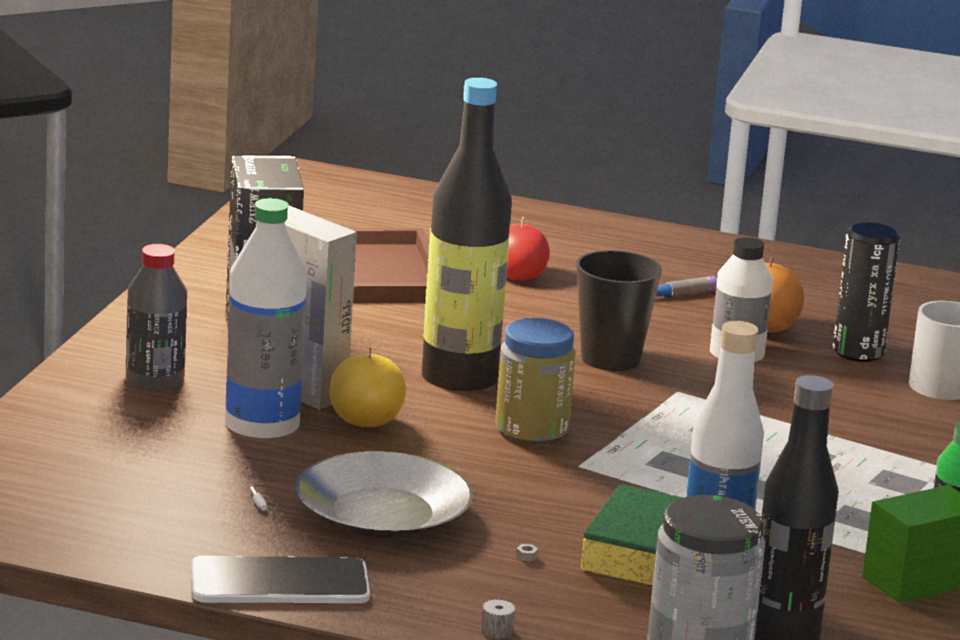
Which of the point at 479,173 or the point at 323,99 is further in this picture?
the point at 323,99

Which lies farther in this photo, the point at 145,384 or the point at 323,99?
the point at 323,99

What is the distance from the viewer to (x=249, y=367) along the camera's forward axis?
278.3 centimetres

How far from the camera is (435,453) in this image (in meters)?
2.803

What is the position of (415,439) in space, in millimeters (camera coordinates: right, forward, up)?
(-60, 2828, -111)

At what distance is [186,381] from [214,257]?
0.321 meters

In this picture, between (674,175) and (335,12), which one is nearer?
(674,175)

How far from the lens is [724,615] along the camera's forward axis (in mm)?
2419

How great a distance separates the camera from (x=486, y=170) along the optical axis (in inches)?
112.88

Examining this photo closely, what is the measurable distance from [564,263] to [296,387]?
1.761 ft

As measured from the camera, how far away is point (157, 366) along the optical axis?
287.9 centimetres

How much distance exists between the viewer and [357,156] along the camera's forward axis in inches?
222.61

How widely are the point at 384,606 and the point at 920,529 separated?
0.459m

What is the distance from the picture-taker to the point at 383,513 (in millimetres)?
2674

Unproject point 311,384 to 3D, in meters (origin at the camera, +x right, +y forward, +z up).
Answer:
(-0.159, 2.871, -0.061)

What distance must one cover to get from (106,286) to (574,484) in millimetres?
2350

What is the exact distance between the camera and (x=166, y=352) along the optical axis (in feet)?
9.436

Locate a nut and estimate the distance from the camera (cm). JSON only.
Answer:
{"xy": [527, 552], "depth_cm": 261.4}

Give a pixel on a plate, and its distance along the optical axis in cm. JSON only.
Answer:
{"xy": [384, 492], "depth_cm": 271.2}
